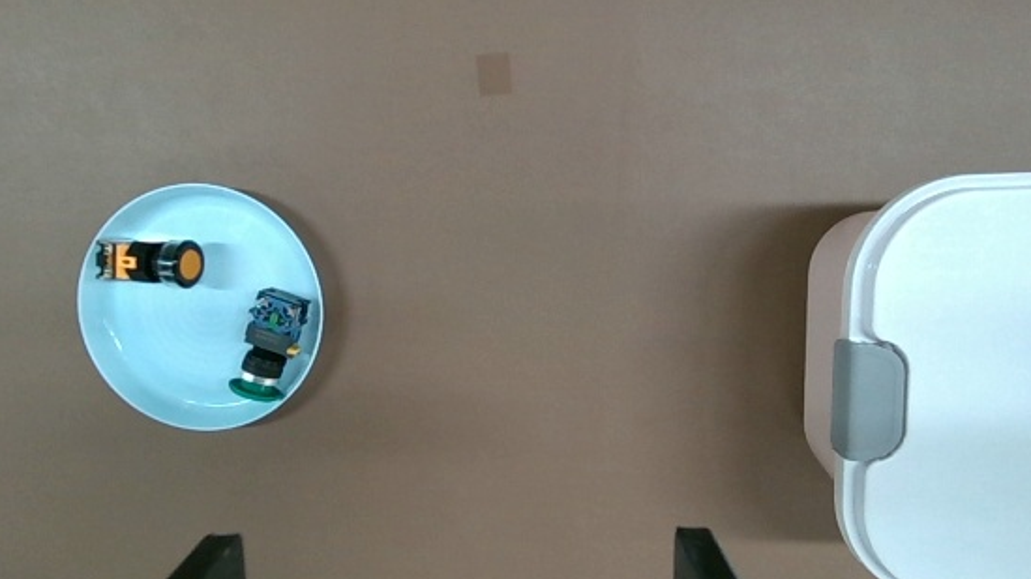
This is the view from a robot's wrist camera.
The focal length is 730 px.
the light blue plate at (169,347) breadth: 7.3 inches.
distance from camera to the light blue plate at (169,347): 22.0 inches.
